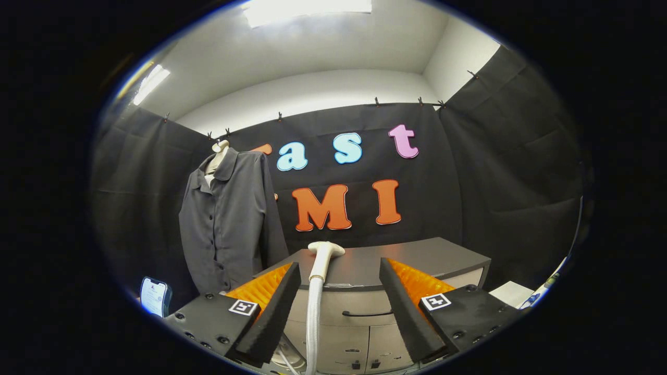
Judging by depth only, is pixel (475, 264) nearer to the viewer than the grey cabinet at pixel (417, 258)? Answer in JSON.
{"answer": true}
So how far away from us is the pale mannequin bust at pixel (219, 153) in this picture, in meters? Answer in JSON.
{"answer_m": 0.559}
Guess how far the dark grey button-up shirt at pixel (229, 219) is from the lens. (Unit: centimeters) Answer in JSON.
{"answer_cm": 46.0}
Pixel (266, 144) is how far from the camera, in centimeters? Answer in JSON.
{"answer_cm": 134.1}
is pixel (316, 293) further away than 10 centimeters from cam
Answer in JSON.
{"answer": true}
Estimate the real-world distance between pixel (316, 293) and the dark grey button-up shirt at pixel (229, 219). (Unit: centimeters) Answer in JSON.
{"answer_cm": 37.9}
